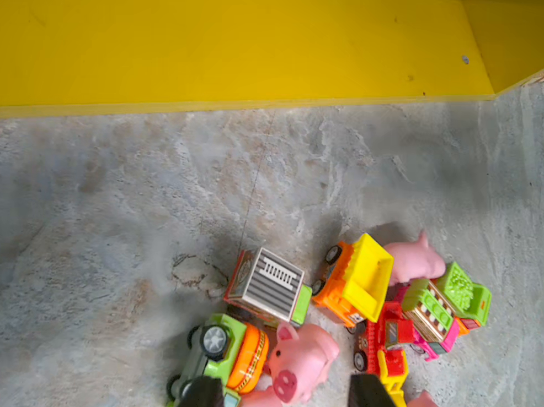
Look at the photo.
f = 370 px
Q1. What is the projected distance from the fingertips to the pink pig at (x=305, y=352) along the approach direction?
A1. 6.9 centimetres

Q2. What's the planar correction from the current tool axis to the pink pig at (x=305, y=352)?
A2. Right: 1.0 centimetres; down: 6.8 centimetres

